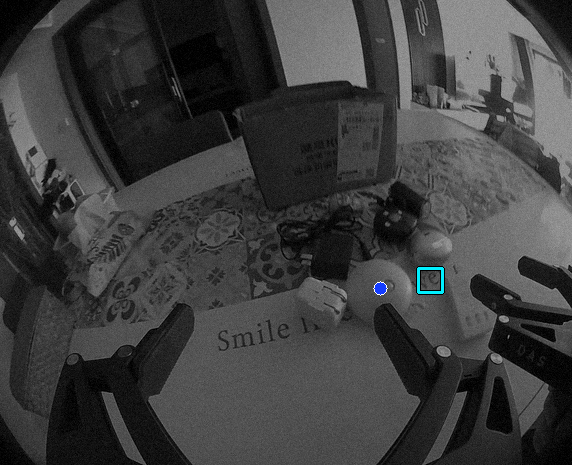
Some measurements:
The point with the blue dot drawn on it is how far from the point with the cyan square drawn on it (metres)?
The point with the cyan square drawn on it and the point with the blue dot drawn on it are 0.084 m apart.
